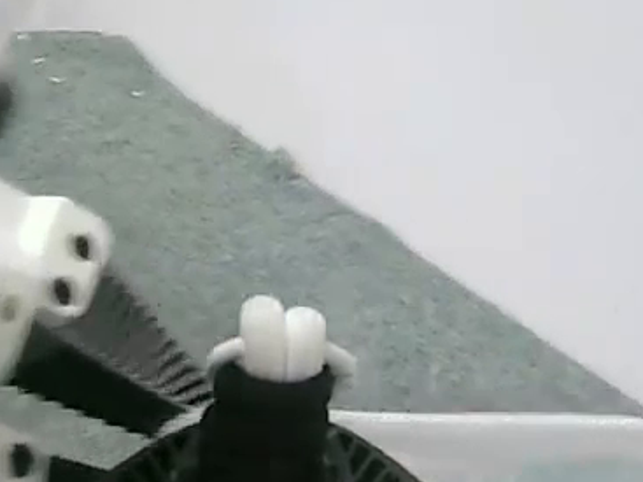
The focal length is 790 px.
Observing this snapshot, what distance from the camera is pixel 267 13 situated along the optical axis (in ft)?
2.067

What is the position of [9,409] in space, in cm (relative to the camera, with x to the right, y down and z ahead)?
(-13.2, 7.1, 33.0)

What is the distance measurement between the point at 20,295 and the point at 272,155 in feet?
1.710

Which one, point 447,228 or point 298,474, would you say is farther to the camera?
point 447,228

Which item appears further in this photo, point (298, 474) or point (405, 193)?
point (405, 193)

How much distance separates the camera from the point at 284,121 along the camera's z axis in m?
0.647

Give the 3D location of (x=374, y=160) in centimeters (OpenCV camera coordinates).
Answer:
(4.0, -6.2, 61.0)

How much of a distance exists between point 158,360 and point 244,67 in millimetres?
515

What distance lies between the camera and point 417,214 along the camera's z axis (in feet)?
1.931

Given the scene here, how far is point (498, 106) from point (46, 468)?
1.449 ft

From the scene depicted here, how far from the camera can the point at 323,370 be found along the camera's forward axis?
12.2 centimetres

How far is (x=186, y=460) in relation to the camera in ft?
0.374

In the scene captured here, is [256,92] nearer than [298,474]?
No

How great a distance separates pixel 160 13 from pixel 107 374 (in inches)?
23.30

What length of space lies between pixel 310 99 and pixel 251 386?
53.1 cm

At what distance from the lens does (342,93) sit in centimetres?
60.7

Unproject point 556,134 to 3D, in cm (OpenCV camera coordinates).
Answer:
(15.0, -6.8, 51.1)

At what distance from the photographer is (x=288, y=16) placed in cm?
61.6

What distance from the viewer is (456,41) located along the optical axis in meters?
0.534

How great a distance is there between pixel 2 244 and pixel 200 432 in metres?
0.049

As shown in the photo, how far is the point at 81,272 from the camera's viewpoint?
15.7 cm
